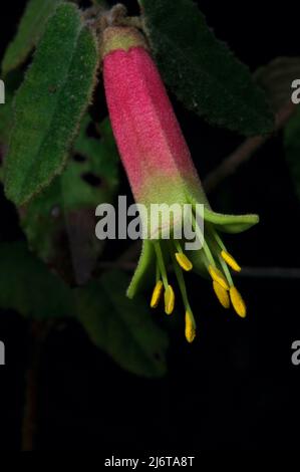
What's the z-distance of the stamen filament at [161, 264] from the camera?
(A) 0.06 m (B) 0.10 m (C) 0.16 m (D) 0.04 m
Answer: C
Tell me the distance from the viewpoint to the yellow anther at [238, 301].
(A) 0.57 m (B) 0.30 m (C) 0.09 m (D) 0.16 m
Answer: D
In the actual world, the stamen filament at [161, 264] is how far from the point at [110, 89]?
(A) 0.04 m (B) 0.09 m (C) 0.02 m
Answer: C
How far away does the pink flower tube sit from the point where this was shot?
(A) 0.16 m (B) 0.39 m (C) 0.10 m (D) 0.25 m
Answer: A
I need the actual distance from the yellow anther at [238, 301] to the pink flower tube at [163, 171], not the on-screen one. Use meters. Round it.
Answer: 0.02 m
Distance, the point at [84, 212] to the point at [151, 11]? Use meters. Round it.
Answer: 0.03 m
